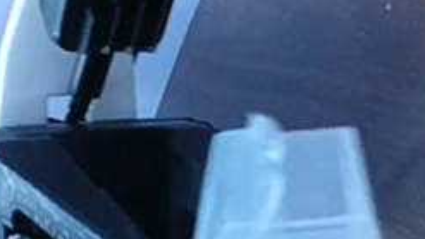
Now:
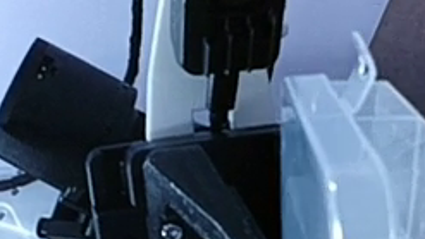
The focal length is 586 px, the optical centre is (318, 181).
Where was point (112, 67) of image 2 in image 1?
out of view
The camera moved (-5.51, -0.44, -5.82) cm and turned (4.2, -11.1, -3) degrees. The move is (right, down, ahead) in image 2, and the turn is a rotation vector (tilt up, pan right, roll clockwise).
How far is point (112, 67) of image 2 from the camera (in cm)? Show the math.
Same point in image 1: out of view, so can't triangulate
Depth by eye: about 66.8 cm
